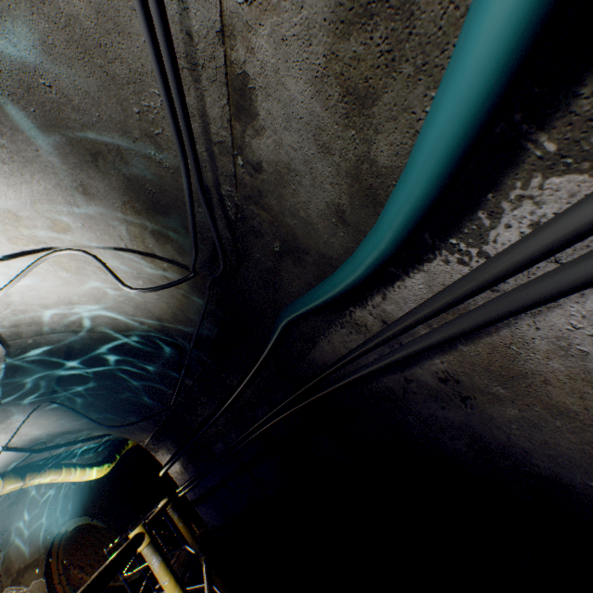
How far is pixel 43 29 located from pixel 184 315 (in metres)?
2.63

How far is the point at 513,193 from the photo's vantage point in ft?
2.27

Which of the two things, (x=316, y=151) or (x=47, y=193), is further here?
(x=47, y=193)

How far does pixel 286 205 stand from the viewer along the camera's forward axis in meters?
1.44

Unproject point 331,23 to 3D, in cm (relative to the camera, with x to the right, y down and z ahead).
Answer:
(9, -68, 73)

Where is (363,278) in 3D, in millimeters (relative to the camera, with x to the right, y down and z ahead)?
(257, -69, 1133)

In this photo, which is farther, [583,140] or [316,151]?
[316,151]

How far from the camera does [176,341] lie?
4.06 meters

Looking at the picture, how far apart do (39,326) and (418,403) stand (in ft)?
14.0

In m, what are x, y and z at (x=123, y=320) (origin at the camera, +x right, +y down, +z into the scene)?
(-2.22, 0.30, 3.81)

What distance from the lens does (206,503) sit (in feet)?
17.9

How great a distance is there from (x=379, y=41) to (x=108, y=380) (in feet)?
18.6

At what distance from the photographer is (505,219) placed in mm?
741

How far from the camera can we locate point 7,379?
4090 mm

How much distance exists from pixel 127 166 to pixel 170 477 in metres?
17.1

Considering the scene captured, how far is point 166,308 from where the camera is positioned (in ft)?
11.4

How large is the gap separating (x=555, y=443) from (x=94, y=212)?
9.97 feet

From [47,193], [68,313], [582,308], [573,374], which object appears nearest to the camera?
[582,308]

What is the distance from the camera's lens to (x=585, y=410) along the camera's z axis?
3.01ft

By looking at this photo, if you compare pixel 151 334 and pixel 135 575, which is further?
pixel 135 575

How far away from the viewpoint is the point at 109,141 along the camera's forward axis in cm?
172

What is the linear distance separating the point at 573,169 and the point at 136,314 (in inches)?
159

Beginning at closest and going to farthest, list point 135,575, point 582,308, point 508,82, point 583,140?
1. point 508,82
2. point 583,140
3. point 582,308
4. point 135,575
